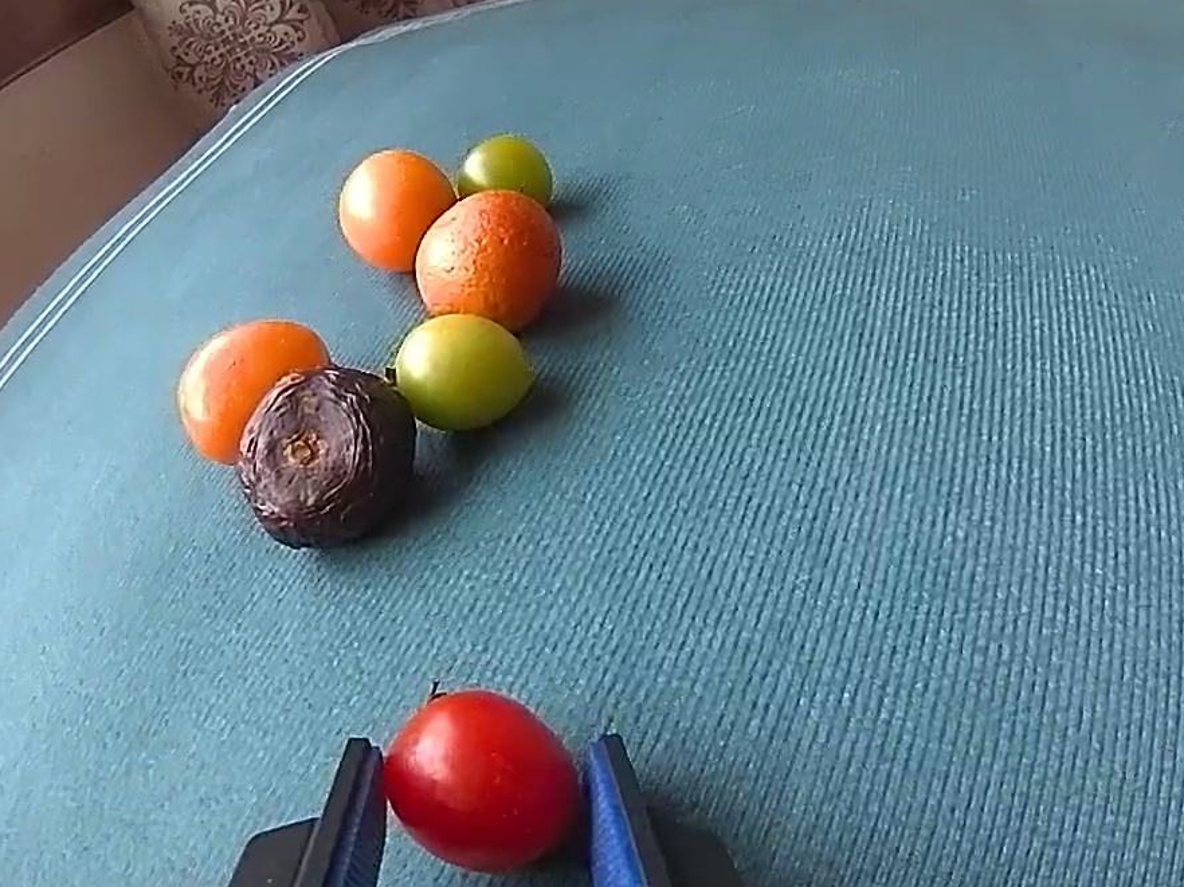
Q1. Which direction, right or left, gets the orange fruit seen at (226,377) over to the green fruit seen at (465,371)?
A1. Right

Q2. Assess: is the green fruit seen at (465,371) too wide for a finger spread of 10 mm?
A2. Yes

